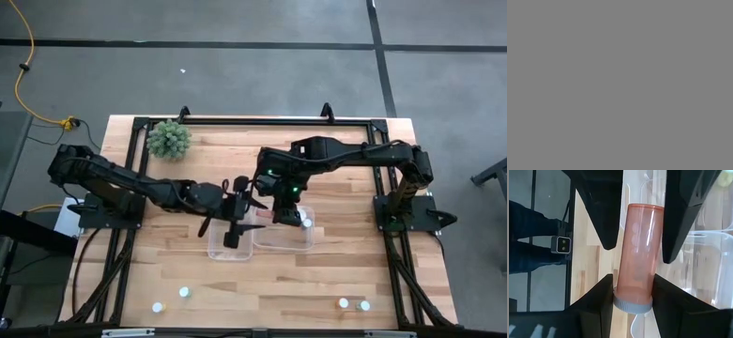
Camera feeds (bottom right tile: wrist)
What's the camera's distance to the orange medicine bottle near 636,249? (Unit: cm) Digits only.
8.6
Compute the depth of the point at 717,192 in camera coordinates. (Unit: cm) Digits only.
27.2
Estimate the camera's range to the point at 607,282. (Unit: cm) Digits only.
8.9
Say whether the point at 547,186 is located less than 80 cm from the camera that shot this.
nope
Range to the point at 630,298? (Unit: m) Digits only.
0.088
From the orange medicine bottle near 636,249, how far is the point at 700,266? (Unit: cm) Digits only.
24.3
